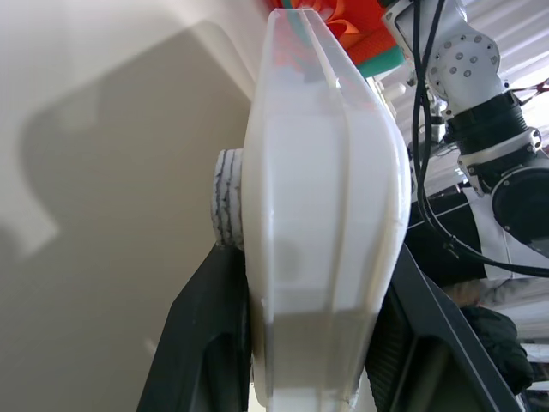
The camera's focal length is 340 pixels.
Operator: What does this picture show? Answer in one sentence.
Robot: A gripper with black fingers holds a white plastic object above a pale surface, with a robot arm and some red and green items in the background.
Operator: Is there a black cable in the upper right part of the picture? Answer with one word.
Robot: Yes
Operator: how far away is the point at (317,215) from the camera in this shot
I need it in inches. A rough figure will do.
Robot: 2
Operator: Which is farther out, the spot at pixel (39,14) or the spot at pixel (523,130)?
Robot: spot at pixel (523,130)
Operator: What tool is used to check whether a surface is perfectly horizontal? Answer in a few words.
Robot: A spirit level
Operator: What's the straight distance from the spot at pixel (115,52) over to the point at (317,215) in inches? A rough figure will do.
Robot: 5
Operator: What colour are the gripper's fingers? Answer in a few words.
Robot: Black
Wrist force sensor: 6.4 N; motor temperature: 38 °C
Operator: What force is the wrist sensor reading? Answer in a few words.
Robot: 6.4 N
